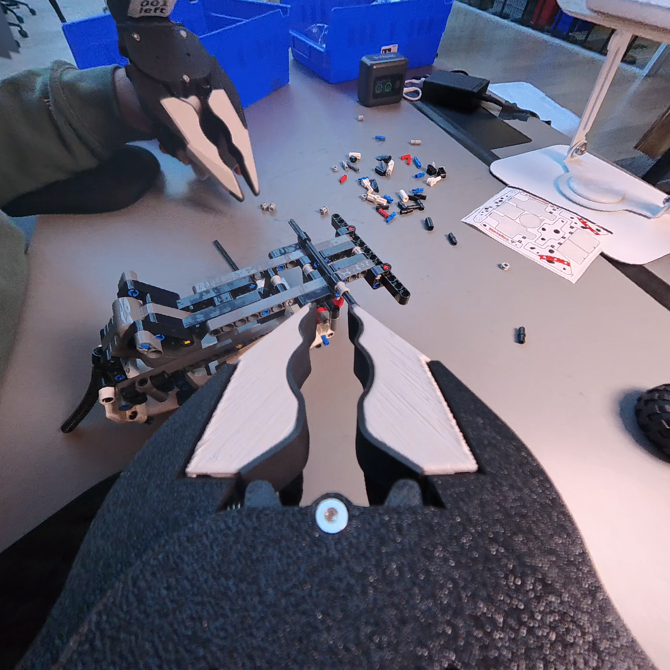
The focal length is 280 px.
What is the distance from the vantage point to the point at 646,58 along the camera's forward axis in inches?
109.72

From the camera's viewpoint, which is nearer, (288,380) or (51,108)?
(288,380)

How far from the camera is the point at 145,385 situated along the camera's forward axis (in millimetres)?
162

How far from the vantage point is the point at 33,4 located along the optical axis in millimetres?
3419

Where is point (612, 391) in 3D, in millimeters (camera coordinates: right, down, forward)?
(218, 44, 220)

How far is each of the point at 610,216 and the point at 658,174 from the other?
1787 millimetres

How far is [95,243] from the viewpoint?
0.308m

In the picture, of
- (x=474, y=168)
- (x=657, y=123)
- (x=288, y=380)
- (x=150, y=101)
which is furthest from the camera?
(x=657, y=123)

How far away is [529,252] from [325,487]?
1.024 feet

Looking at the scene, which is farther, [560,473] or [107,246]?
[107,246]

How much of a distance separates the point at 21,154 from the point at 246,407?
1.437 feet

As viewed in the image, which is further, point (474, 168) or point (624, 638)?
point (474, 168)

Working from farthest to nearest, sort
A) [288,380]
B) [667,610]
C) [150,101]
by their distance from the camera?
1. [150,101]
2. [667,610]
3. [288,380]

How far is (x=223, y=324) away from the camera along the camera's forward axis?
0.167 m

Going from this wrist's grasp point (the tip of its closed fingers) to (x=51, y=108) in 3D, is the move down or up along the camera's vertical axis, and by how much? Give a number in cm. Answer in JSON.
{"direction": "up", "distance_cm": 21.6}

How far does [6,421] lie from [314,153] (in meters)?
0.447

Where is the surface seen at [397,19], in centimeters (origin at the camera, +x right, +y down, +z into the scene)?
(11.8, -59.2, 52.7)

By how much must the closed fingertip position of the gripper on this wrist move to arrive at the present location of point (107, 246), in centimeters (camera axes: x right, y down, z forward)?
(-24.8, -8.2, 15.4)

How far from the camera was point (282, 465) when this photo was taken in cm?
6.9

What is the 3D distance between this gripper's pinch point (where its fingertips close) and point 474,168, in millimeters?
387

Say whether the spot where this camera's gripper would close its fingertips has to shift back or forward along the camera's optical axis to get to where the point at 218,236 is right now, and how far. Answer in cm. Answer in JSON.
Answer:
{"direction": "forward", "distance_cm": 16.4}

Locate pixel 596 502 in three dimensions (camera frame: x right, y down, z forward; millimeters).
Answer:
(167, 107, 180)

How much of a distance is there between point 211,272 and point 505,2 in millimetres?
5929

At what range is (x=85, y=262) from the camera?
0.292m

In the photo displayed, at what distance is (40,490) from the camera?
0.595 ft

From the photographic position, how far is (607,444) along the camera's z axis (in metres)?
0.199

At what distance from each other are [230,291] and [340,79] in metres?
0.623
